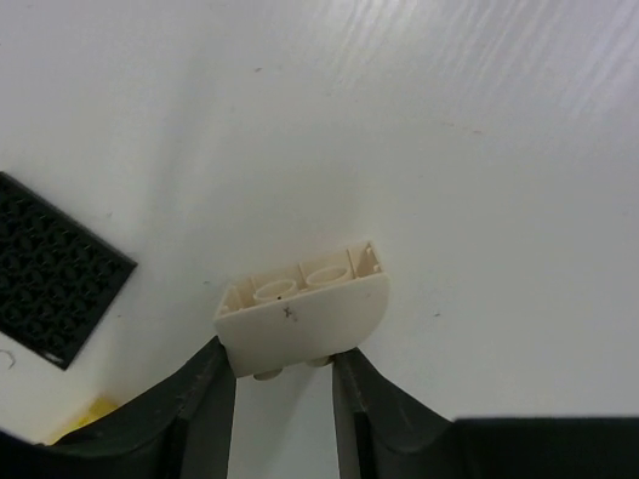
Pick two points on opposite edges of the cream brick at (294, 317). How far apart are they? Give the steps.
Actual size: about 4.7 cm
Edges: (220, 339), (388, 290)
Apparent size = sqrt((388 - 220)^2 + (339 - 290)^2) = 175 px
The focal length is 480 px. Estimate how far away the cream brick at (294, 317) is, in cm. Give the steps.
Distance = focal length * actual size / apparent size = 480 * 4.7 / 175 = 12.9 cm
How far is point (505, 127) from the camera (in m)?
0.136
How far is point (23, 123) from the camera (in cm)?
13.9
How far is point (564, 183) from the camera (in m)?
0.141
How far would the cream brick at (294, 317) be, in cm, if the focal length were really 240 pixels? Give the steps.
Distance = focal length * actual size / apparent size = 240 * 4.7 / 175 = 6.4 cm
